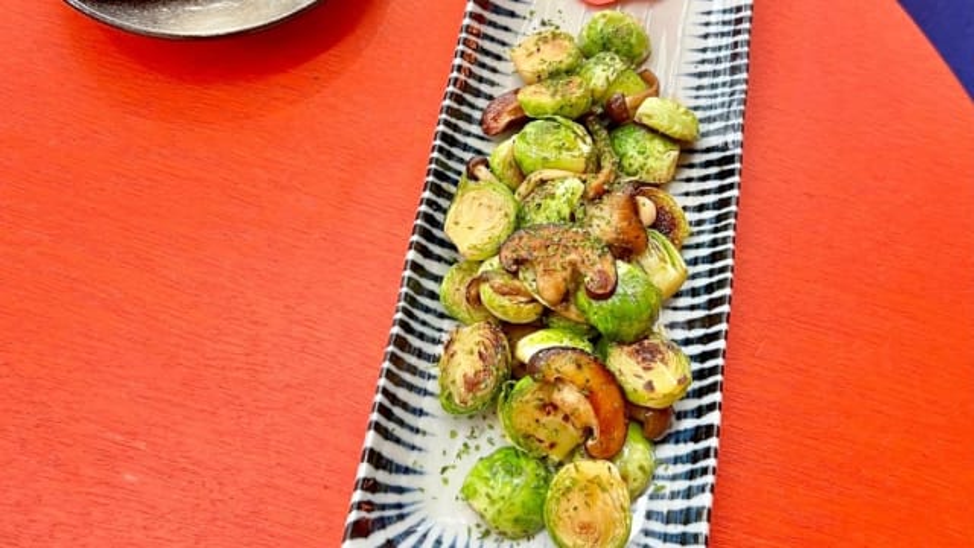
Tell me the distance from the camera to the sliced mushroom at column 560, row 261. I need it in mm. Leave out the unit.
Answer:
542
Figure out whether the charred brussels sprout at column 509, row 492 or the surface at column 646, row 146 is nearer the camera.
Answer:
charred brussels sprout at column 509, row 492
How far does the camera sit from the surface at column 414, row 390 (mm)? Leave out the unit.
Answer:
551
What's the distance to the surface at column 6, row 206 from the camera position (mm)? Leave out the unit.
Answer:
613
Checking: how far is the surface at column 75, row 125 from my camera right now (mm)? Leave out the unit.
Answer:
643
